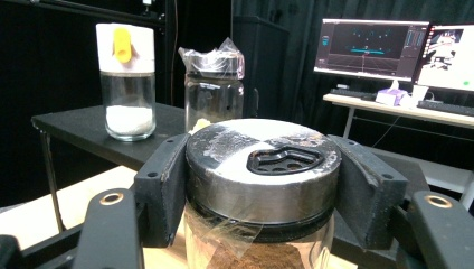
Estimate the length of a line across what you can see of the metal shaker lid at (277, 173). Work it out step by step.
Physical size ≈ 4.6 cm
Edge pixels: (189, 164), (335, 179)
Size in pixels = √((335 - 189)² + (179 - 164)²) = 147 px
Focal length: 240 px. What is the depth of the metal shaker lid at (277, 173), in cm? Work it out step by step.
Depth = focal length × physical size / size in pixels = 240 × 4.6 / 147 = 7.5 cm
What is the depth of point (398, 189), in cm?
6.6
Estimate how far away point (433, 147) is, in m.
1.552
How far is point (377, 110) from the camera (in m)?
1.280
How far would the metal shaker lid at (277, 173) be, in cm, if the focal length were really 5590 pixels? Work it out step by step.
Depth = focal length × physical size / size in pixels = 5590 × 4.6 / 147 = 174.9 cm
